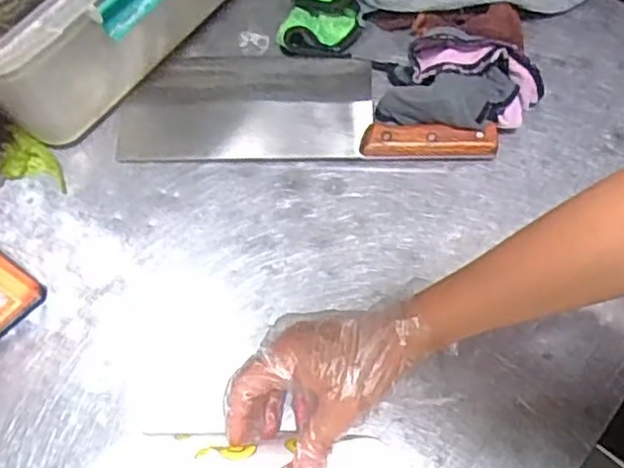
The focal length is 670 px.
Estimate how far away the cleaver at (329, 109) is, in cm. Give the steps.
Opposite edges: (119, 126), (496, 126)
Actual size ≈ 33.3 cm
Apparent size = 496 − 119 = 377 px
Distance = focal length × actual size / apparent size = 670 × 33.3 / 377 = 59.2 cm
